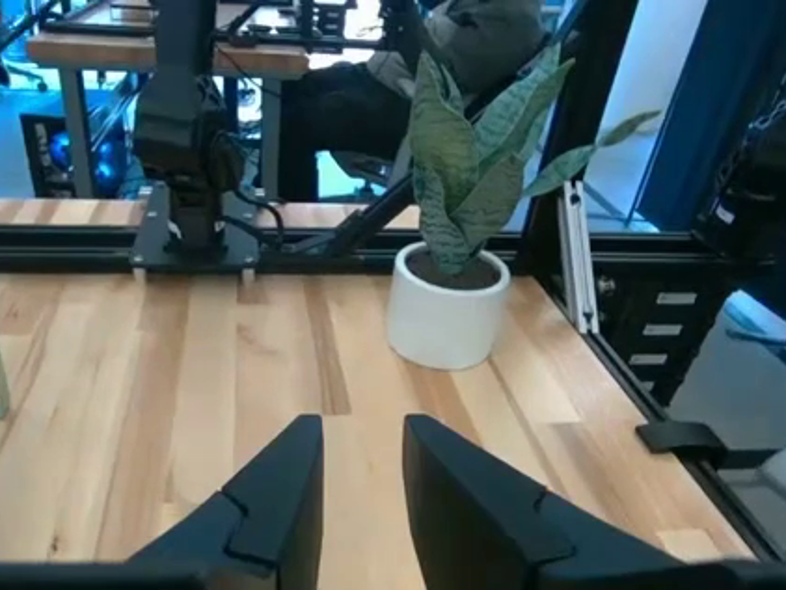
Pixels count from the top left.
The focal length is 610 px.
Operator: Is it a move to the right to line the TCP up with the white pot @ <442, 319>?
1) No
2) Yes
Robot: 2
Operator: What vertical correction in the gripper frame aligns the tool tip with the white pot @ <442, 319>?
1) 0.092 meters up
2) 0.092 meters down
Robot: 2
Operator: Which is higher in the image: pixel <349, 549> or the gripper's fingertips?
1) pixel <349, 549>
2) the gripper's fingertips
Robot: 2
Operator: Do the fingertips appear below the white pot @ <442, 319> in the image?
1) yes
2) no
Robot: 1
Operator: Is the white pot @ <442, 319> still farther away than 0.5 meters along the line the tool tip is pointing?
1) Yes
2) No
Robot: 2
